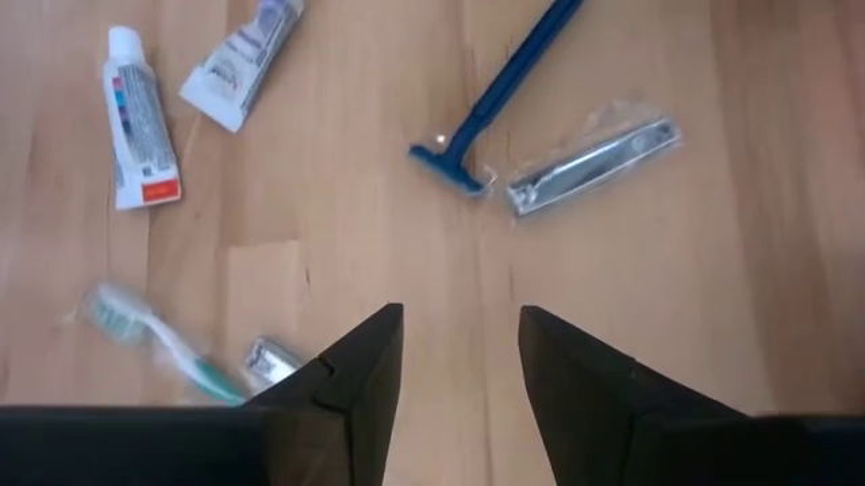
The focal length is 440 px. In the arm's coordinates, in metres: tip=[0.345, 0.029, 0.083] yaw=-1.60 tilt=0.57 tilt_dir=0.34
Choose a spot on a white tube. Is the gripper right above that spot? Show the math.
White tube: at (145, 161)
Where the gripper would land: (498, 320)
Offset right in the image ≈ -0.190 m
Offset up in the image ≈ 0.086 m
Image right, in the arm's axes = (cos(yaw), sin(yaw)) = (cos(-1.60), sin(-1.60)) = (-0.029, -1.000)
Image up, in the arm's axes = (-sin(yaw), cos(yaw)) = (1.000, -0.029)
Move = offset right * image right + offset up * image up = -0.190 * (-0.029, -1.000) + 0.086 * (1.000, -0.029) = (0.092, 0.188) m
Goal = tip + move = (0.345, 0.029) + (0.092, 0.188) = (0.437, 0.217) m
Length of the move = sqrt(0.092^2 + 0.188^2) = 0.209 m
Lined up (within 0.02 m)? 0.209 >= 0.02, so no
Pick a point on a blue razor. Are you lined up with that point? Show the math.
Blue razor: at (446, 162)
Where the gripper would land: (498, 320)
Offset right in the image ≈ -0.021 m
Offset up in the image ≈ 0.070 m
Image right, in the arm's axes = (cos(yaw), sin(yaw)) = (cos(-1.60), sin(-1.60)) = (-0.029, -1.000)
Image up, in the arm's axes = (-sin(yaw), cos(yaw)) = (1.000, -0.029)
Move = offset right * image right + offset up * image up = -0.021 * (-0.029, -1.000) + 0.070 * (1.000, -0.029) = (0.071, 0.019) m
Goal = tip + move = (0.345, 0.029) + (0.071, 0.019) = (0.416, 0.048) m
Length of the move = sqrt(0.071^2 + 0.019^2) = 0.073 m
Lined up (within 0.02 m)? 0.073 >= 0.02, so no
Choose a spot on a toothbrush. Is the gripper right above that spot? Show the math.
Toothbrush: at (122, 315)
Where the gripper would land: (498, 320)
Offset right in the image ≈ -0.193 m
Offset up in the image ≈ 0.001 m
Image right, in the arm's axes = (cos(yaw), sin(yaw)) = (cos(-1.60), sin(-1.60)) = (-0.029, -1.000)
Image up, in the arm's axes = (-sin(yaw), cos(yaw)) = (1.000, -0.029)
Move = offset right * image right + offset up * image up = -0.193 * (-0.029, -1.000) + 0.001 * (1.000, -0.029) = (0.007, 0.193) m
Goal = tip + move = (0.345, 0.029) + (0.007, 0.193) = (0.352, 0.222) m
Length of the move = sqrt(0.007^2 + 0.193^2) = 0.193 m
Lined up (within 0.02 m)? 0.193 >= 0.02, so no
